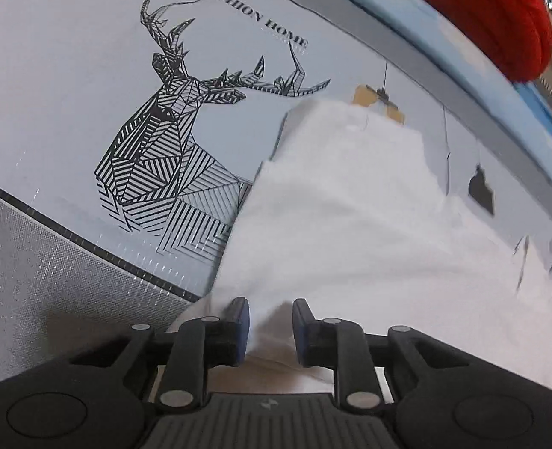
From the viewpoint of this shot, is pixel (524, 286) under 220mm away?

no

Estimate how far from the lens pixel (401, 319) is.

~206mm

For this image, determine the depth of pixel (101, 267).

~153mm

How far does pixel (401, 319) sit from pixel (125, 27)?

~313mm

Between pixel (197, 60) and pixel (360, 262), what's the distance?

~194mm

